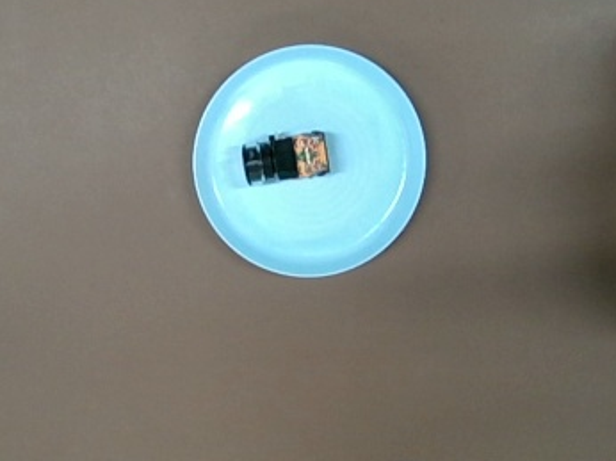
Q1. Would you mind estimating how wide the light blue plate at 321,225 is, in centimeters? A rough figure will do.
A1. Probably around 19 cm.

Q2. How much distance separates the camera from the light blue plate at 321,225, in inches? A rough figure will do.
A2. 23 in or so.

